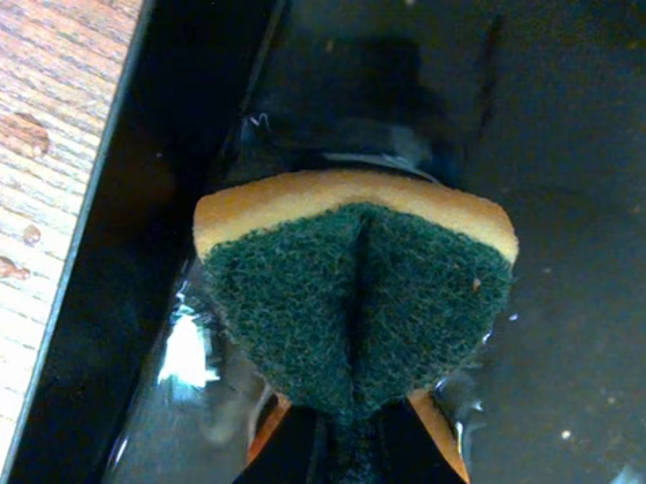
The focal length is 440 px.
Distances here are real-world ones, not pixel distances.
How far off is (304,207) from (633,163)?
7.8cm

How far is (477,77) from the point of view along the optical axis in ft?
0.308

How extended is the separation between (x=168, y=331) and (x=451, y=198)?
0.075m

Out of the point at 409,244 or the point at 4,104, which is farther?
the point at 4,104

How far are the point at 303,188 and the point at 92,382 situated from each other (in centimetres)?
5.6

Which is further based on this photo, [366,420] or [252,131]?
[252,131]

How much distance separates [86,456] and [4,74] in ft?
0.282

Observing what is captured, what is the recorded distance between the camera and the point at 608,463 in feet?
0.386

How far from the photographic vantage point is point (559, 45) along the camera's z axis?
91 mm

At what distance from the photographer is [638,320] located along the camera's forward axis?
0.349 ft

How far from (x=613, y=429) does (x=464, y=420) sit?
42 mm

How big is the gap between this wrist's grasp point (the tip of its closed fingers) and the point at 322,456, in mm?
24

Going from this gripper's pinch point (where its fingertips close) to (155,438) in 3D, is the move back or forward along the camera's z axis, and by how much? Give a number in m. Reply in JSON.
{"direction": "forward", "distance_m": 0.023}

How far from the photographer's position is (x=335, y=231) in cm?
7.7

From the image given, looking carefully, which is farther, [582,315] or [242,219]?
[582,315]

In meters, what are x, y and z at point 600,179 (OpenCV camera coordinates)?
(0.065, -0.015, 0.098)

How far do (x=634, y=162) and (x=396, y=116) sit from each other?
57mm

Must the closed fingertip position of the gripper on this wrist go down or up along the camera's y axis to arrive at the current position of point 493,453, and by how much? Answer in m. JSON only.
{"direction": "down", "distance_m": 0.025}

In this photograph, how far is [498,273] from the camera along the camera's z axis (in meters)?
0.075

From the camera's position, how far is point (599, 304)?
0.106 m

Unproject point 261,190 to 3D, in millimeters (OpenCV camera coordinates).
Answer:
(-11, -10, 82)

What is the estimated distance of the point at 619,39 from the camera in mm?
90

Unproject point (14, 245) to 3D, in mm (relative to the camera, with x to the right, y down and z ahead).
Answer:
(-72, 1, 106)

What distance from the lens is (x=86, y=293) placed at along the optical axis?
70 mm

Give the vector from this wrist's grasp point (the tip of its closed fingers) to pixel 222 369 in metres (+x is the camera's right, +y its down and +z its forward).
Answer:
(-0.030, -0.002, 0.017)
